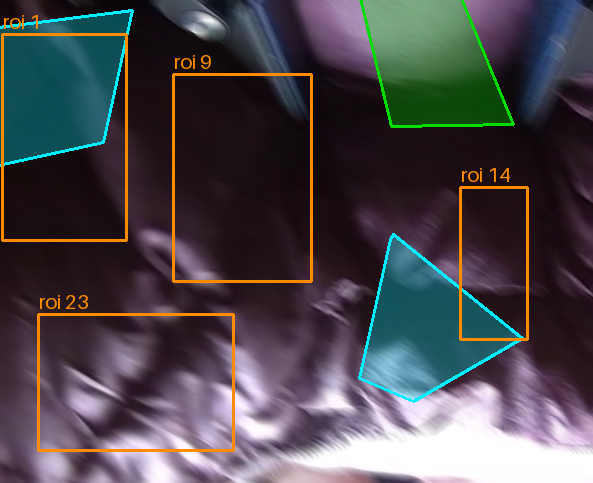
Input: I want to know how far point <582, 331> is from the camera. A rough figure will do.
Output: roughly 4 inches
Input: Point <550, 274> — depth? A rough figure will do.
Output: roughly 4 inches
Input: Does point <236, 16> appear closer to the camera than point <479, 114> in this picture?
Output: yes
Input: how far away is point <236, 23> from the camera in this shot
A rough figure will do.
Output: roughly 3 inches
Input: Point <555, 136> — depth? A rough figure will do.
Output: roughly 4 inches
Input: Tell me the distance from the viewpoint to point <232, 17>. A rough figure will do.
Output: roughly 3 inches
